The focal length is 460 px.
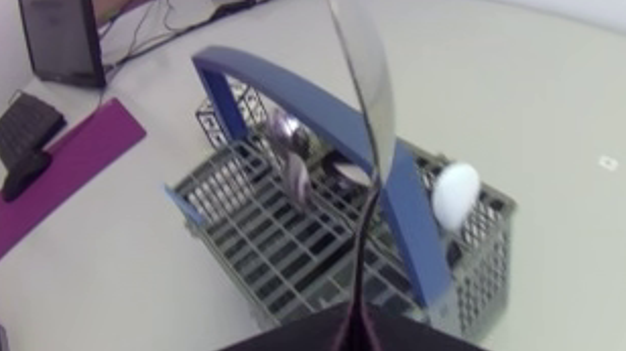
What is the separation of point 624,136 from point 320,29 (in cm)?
54.3

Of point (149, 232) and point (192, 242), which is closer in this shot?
point (192, 242)

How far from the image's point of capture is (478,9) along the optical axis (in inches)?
26.76

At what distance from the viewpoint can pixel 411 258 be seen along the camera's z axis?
19.5 centimetres

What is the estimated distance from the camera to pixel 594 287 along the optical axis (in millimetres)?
303

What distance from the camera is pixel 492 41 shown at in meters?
0.60

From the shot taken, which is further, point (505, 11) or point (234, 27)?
point (234, 27)

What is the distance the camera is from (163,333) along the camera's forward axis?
410 millimetres

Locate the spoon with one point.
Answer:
(350, 51)

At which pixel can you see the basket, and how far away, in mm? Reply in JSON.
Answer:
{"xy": [322, 234], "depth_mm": 276}

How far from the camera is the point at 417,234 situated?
0.630 ft

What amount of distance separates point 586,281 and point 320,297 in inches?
8.75

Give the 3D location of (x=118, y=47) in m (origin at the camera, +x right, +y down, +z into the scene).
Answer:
(-0.534, -0.347, 1.151)

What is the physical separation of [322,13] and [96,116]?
0.48m

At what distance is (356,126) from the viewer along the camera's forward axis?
0.19m

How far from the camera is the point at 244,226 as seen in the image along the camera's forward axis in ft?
0.99

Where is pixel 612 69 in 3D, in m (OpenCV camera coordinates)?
(0.367, -0.136, 0.475)

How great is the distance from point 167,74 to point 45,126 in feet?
0.95

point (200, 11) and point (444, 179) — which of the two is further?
point (200, 11)
